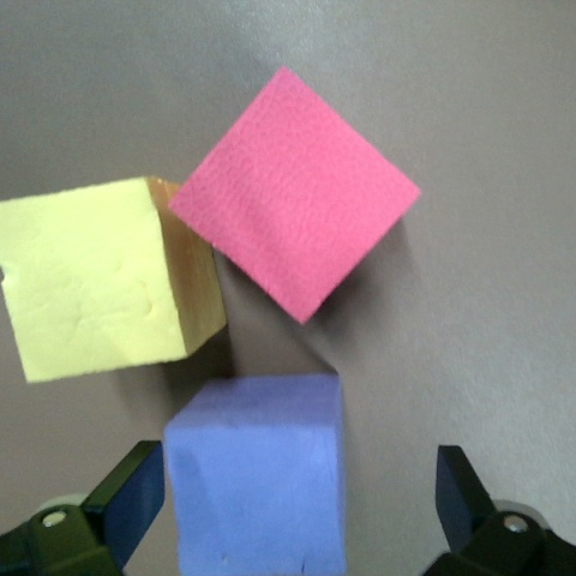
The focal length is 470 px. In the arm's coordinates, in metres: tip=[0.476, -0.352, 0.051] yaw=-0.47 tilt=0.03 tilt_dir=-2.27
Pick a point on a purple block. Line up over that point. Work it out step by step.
Purple block: pixel (256, 473)
Spot straight below the gripper: (300, 468)
Gap right in the picture ≈ -0.016 m
Gap up in the picture ≈ -0.001 m
Picture right, in the arm's axes = (cos(yaw), sin(yaw)) = (cos(-0.47), sin(-0.47)) = (0.892, -0.453)
Picture up, in the arm's axes = (-sin(yaw), cos(yaw)) = (0.453, 0.892)
Move = gap right × picture right + gap up × picture up = -0.016 × (0.892, -0.453) + (-0.001) × (0.453, 0.892) = (-0.015, 0.006) m
Target = tip + move = (0.476, -0.352) + (-0.015, 0.006) = (0.461, -0.346) m
Distance to move = √((-0.015)² + 0.006²) = 0.016 m
Lined up before moving (within 0.02 m)? 0.016 < 0.02, so yes
